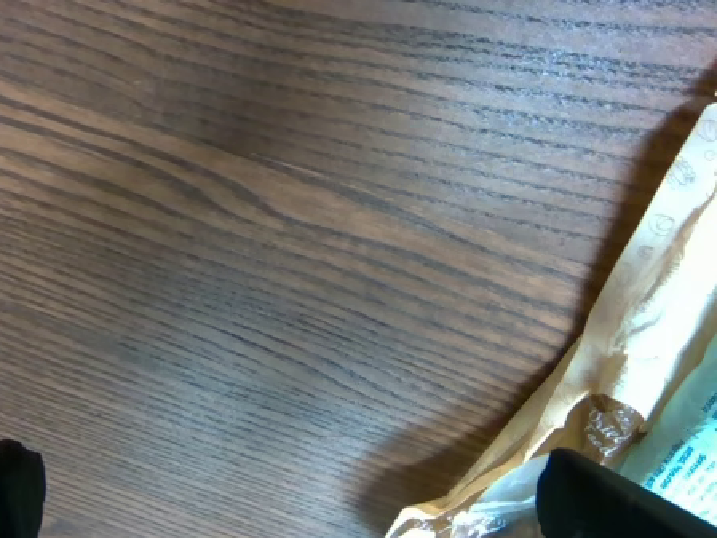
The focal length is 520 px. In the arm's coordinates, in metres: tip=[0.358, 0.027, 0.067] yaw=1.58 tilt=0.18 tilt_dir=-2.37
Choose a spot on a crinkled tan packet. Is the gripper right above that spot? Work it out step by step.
Crinkled tan packet: pixel (714, 233)
Spot straight below the gripper: (312, 321)
Gap right in the picture ≈ 0.107 m
Gap up in the picture ≈ 0.034 m
Picture right, in the arm's axes = (cos(yaw), sin(yaw)) = (cos(1.58), sin(1.58)) = (-0.009, 1.000)
Picture up, in the arm's axes = (-sin(yaw), cos(yaw)) = (-1.000, -0.009)
Move = gap right × picture right + gap up × picture up = 0.107 × (-0.009, 1.000) + 0.034 × (-1.000, -0.009) = (-0.035, 0.107) m
Goal = tip + move = (0.358, 0.027) + (-0.035, 0.107) = (0.323, 0.134) m
Length of the move = √((-0.035)² + 0.107²) = 0.113 m
Lined up (within 0.02 m)? 0.113 ≥ 0.02, so no
